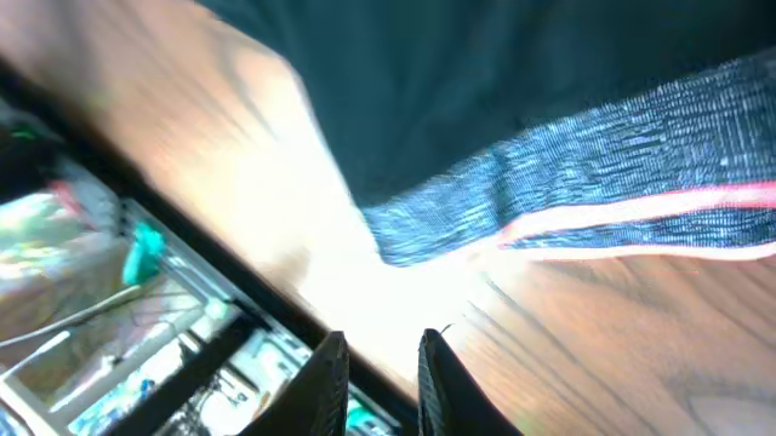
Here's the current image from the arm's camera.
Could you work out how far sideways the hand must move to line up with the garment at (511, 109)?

right by 4.6 centimeters

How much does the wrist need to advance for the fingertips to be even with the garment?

approximately 7.4 centimeters

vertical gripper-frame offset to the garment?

up by 4.7 centimeters

